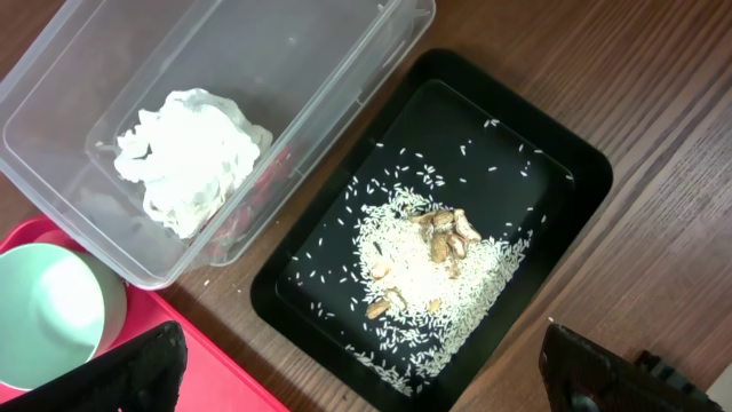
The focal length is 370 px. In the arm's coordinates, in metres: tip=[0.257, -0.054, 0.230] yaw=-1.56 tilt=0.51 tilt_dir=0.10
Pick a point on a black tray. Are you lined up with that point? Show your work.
Black tray: at (448, 97)
Where the gripper would land: (375, 266)
Offset right in the image ≈ 0.066 m
Offset up in the image ≈ 0.152 m
Image right, in the arm's axes = (cos(yaw), sin(yaw)) = (cos(-1.56), sin(-1.56)) = (0.011, -1.000)
Image up, in the arm's axes = (-sin(yaw), cos(yaw)) = (1.000, 0.011)
Move = offset right × image right + offset up × image up = 0.066 × (0.011, -1.000) + 0.152 × (1.000, 0.011) = (0.153, -0.064) m
Goal = tip + move = (0.257, -0.054) + (0.153, -0.064) = (0.410, -0.118) m
Length of the move = √(0.153² + (-0.064)²) = 0.166 m
Lined up (within 0.02 m)? 0.166 ≥ 0.02, so no
